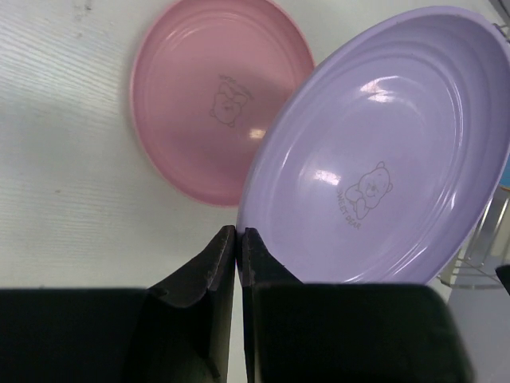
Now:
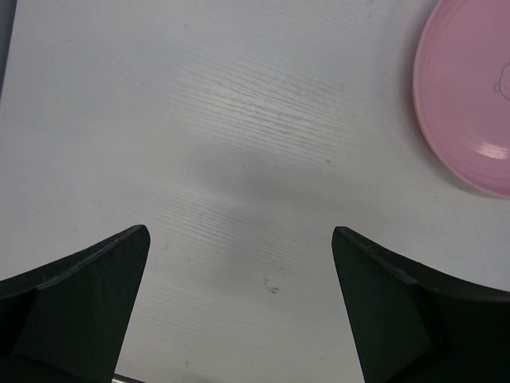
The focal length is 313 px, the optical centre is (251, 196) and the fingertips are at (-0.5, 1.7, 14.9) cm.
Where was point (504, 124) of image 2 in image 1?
[218, 145]
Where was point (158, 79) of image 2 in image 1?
out of view
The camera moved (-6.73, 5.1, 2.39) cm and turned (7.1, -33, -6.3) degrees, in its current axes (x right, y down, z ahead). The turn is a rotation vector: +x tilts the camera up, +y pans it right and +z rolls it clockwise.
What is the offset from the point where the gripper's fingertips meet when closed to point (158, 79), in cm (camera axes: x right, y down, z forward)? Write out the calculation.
Match in image 1: out of view, so can't triangulate
Depth by eye ≈ 26.4 cm
Right of the camera ≈ -8.0 cm
Down from the camera ≈ -10.0 cm
Offset = (right, down, depth) - fingertips = (-8.0, -10.0, 26.4) - (-0.5, 1.7, 14.9) = (-7.5, -11.7, 11.5) cm
Between the fingers? no
